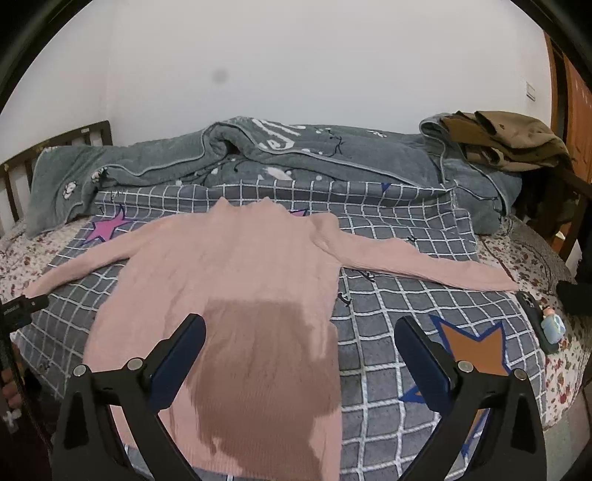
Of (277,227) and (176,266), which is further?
(277,227)

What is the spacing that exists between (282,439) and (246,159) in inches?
22.99

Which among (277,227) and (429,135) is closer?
(277,227)

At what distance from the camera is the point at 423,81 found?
2.083ft

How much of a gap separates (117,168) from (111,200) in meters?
0.10

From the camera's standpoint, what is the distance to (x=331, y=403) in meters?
0.18

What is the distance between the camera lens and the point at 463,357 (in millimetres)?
193

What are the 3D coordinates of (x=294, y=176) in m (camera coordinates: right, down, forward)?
(-0.015, -0.183, 0.536)

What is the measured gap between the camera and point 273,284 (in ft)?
1.00

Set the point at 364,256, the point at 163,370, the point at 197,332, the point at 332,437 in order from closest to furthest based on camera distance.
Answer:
the point at 163,370, the point at 197,332, the point at 332,437, the point at 364,256

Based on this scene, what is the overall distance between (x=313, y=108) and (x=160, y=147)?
1.893ft

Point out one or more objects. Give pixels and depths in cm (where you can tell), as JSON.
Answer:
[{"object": "wooden headboard", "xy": [106, 132]}, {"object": "pink knit sweater", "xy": [237, 266], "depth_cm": 33.5}, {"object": "grey checked blanket", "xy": [400, 296], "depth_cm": 29.1}, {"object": "rumpled grey quilt", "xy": [259, 155], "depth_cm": 54.4}]

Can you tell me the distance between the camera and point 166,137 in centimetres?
84.9

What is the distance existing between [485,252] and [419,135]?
0.54 meters

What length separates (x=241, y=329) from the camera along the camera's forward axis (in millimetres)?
239

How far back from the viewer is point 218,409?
0.551 feet

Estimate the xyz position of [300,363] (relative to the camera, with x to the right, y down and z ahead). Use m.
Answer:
(0.000, 0.111, 0.208)

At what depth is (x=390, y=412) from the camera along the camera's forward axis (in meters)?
0.17
